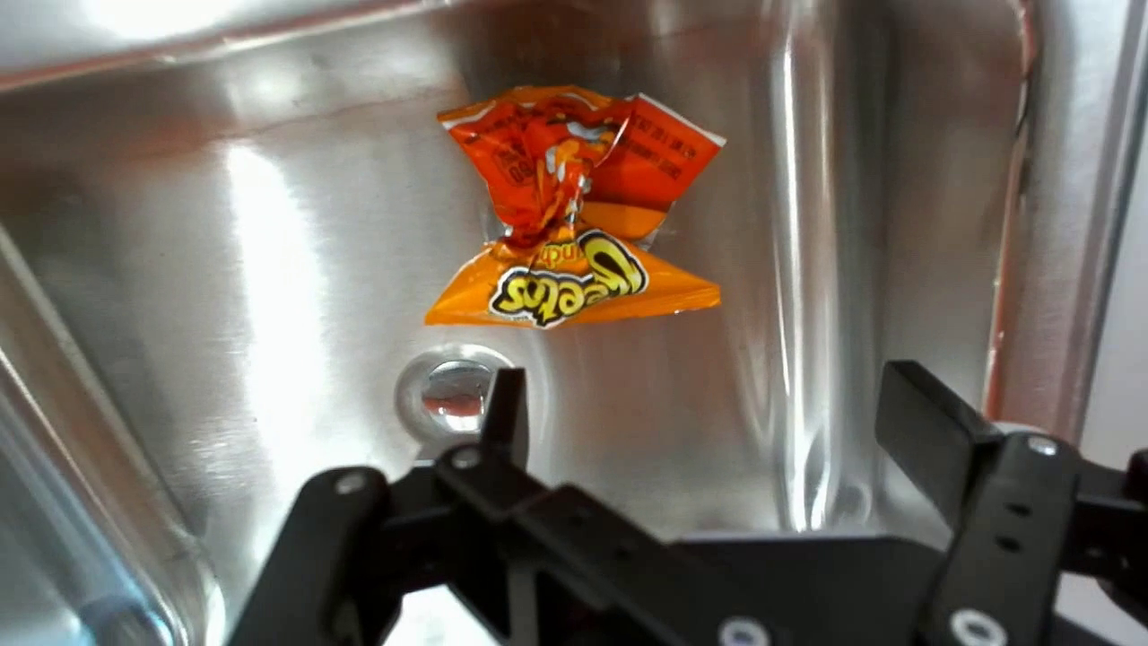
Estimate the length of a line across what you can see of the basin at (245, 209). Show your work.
Actual size ≈ 39.4 cm
Edges: (32, 321), (1009, 321)
Apparent size = 1009 − 32 = 977 px
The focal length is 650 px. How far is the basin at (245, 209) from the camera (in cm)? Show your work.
Distance = focal length × actual size / apparent size = 650 × 39.4 / 977 = 26.2 cm
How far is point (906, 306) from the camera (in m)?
0.27
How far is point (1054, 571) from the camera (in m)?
0.08
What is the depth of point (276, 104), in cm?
26.8
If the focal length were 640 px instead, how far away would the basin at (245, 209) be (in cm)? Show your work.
Distance = focal length × actual size / apparent size = 640 × 39.4 / 977 = 25.8 cm
